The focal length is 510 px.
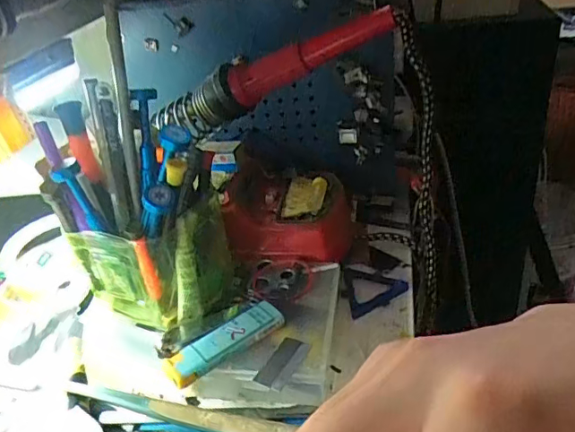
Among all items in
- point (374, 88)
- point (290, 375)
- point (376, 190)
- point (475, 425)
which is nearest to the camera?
point (475, 425)

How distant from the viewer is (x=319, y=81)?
40.1 centimetres

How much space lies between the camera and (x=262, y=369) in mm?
299

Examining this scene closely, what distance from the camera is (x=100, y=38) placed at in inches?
11.38

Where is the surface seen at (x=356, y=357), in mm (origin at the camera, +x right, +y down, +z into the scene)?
(46, 93, 339)

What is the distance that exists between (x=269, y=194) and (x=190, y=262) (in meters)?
0.116

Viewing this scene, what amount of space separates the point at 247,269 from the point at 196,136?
0.103 metres

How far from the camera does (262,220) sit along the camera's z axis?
0.383 meters

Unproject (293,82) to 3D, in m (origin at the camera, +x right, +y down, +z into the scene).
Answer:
(0.005, -0.106, 0.410)

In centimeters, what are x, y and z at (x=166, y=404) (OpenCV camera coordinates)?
(-6.7, 10.4, 28.4)

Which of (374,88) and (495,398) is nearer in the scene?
(495,398)

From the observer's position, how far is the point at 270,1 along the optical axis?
0.343 m

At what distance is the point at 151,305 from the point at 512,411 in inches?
9.03

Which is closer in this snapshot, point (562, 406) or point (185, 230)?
point (562, 406)

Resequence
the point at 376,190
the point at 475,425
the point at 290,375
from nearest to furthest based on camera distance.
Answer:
1. the point at 475,425
2. the point at 290,375
3. the point at 376,190

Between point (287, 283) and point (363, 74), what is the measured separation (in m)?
0.166

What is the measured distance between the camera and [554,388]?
0.157 meters

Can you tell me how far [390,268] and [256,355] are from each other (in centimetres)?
15.1

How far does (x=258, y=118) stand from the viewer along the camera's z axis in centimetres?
43.0

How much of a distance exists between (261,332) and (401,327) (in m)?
0.104

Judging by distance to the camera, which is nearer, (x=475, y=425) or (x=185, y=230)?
(x=475, y=425)

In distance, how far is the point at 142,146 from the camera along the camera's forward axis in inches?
12.28

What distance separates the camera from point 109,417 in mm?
299
